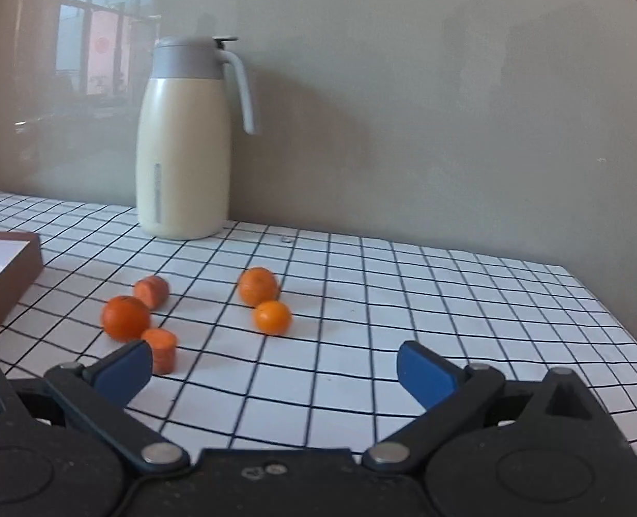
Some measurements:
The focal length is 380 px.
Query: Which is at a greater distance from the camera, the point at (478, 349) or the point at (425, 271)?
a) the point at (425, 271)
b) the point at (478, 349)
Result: a
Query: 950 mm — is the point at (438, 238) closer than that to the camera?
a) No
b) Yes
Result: b
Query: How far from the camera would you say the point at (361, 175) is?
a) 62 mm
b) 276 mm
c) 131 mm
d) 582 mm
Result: d
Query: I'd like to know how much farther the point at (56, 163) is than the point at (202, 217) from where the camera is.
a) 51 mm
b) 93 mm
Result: b
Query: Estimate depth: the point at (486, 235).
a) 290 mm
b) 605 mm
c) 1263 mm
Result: b
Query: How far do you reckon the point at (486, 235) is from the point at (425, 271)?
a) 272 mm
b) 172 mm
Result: b
